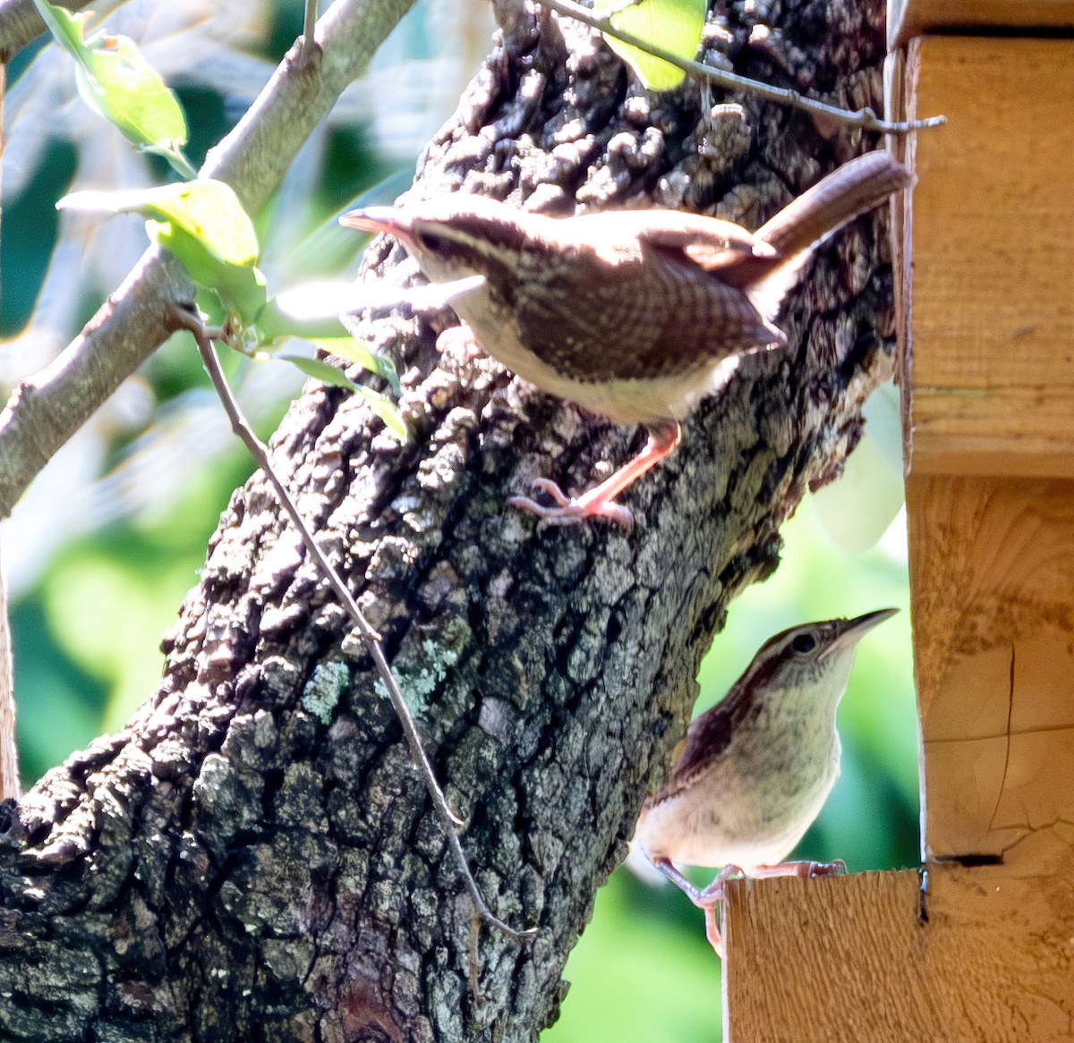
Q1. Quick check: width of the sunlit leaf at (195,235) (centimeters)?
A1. 1.8 centimeters

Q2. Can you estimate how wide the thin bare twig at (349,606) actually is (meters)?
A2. 0.003 meters

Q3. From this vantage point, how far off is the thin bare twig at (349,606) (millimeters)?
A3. 405 millimeters

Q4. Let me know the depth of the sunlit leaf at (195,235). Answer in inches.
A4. 13.7 inches

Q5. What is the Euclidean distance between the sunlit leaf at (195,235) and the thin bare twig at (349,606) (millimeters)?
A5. 99 millimeters

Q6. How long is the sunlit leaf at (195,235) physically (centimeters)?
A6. 4.3 centimeters

